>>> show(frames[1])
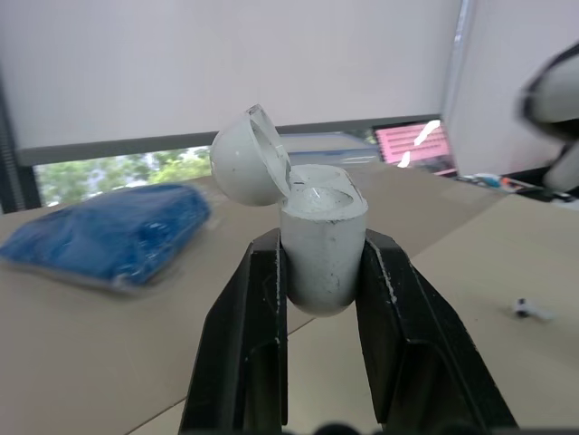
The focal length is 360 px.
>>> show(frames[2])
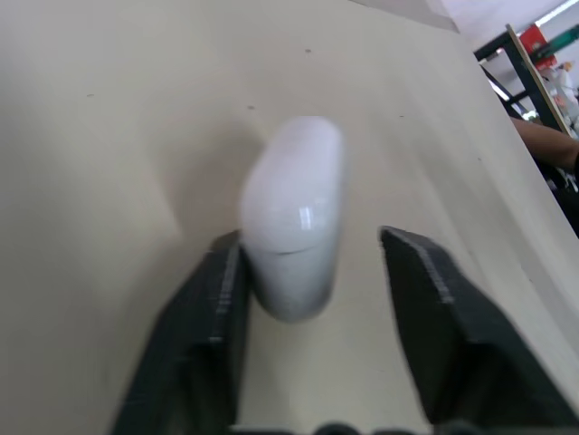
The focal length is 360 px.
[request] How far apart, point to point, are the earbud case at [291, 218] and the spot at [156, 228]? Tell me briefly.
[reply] My estimate is 3.7 cm.
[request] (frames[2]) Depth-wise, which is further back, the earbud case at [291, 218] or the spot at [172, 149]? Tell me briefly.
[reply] The spot at [172, 149], by depth.
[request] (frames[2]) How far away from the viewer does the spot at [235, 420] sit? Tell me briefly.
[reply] Estimated at 7.3 cm.
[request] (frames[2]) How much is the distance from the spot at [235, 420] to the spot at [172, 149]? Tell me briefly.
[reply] Looks like 7.3 cm.
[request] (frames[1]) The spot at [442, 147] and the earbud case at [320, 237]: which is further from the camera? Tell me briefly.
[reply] I think the spot at [442, 147].
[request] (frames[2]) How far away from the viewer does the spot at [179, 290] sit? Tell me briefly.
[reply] The spot at [179, 290] sits about 7.6 cm away.
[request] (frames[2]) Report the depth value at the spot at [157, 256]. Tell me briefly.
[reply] 8.7 cm, roughly.
